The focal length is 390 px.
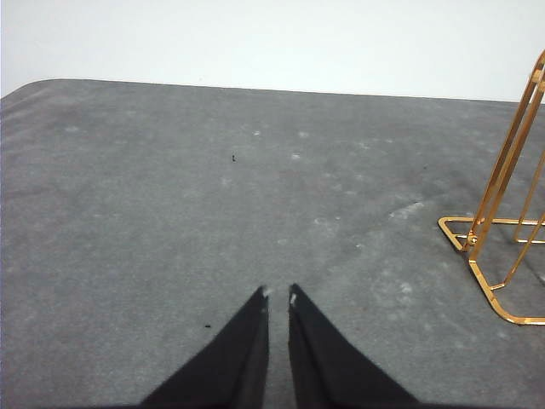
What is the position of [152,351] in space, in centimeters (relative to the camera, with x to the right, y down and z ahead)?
(-7.8, 9.0, 23.9)

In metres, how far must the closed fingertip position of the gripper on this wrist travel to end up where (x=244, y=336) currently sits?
0.035

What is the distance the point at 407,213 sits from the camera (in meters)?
0.389

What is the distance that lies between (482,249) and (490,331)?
99mm

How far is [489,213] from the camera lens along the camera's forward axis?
0.989ft

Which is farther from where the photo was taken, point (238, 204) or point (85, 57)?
point (85, 57)

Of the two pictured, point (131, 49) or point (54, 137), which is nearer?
point (54, 137)

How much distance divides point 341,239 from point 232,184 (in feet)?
0.450

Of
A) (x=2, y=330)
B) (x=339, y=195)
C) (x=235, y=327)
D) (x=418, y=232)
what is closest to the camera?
(x=235, y=327)

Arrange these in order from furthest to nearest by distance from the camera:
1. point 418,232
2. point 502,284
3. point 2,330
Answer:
point 418,232 → point 502,284 → point 2,330

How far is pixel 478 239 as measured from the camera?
31.4 centimetres

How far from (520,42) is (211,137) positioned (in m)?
0.581

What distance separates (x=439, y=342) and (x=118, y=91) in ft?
1.989

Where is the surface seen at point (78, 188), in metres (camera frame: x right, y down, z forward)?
(-0.201, -0.016, 0.390)

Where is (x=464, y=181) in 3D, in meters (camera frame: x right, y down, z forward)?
(0.217, -0.028, 0.456)

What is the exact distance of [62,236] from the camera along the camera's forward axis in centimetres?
32.7

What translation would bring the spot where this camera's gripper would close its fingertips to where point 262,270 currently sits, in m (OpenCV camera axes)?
(-0.014, 0.022, 0.182)

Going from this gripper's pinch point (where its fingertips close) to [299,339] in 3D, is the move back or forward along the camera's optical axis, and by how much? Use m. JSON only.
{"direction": "back", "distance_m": 0.029}

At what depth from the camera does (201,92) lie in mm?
672

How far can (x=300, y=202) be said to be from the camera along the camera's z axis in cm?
39.4

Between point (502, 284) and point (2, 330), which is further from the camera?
point (502, 284)

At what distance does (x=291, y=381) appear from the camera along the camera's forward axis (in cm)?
22.7

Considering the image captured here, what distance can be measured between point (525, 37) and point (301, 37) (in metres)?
0.397

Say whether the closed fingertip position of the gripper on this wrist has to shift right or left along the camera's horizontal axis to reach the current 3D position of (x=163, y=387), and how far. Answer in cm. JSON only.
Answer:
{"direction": "left", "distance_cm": 2.2}

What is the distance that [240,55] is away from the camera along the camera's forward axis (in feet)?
2.223

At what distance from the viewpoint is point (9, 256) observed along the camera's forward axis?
0.991 ft

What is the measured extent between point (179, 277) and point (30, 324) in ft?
0.321
